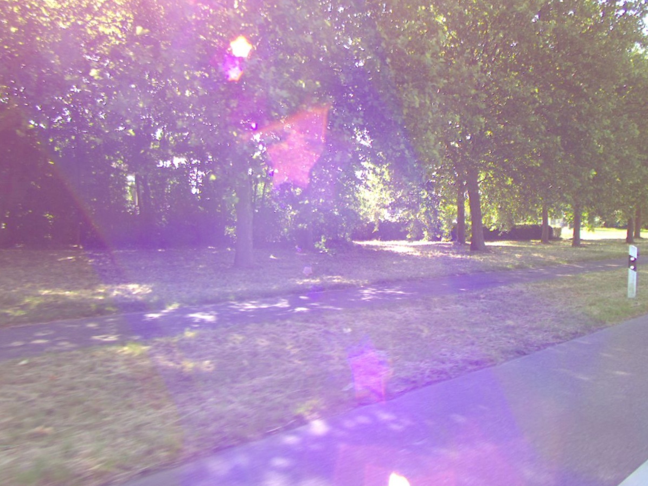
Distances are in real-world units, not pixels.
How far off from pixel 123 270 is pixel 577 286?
1261cm

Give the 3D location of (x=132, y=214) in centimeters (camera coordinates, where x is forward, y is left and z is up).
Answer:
(2895, 1056, 151)

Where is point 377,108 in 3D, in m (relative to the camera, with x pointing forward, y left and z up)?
(13.34, -1.30, 3.22)

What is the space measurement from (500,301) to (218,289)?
6.00 meters

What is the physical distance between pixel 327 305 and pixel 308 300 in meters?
0.76

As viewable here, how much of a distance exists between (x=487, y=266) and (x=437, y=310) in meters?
9.29

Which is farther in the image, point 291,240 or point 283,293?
point 291,240

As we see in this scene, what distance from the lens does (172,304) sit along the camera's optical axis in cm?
998

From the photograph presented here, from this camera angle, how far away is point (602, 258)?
2448 cm

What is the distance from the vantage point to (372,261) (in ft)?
71.2

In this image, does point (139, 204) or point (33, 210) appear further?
point (139, 204)

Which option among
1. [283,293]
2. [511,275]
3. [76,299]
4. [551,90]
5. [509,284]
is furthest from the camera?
[551,90]

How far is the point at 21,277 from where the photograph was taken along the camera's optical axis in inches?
556

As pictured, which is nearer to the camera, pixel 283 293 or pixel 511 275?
pixel 283 293

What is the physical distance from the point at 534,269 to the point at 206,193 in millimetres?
19240

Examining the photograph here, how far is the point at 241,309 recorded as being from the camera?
956cm

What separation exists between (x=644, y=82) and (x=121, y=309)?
2343cm

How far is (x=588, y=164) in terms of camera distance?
88.0 ft

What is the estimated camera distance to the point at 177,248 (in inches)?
991

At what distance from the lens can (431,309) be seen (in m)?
9.38

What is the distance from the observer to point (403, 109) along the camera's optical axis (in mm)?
14614

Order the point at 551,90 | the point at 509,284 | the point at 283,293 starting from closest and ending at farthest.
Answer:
the point at 283,293, the point at 509,284, the point at 551,90

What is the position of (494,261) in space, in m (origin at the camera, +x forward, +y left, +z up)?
(21.04, -6.47, -0.65)
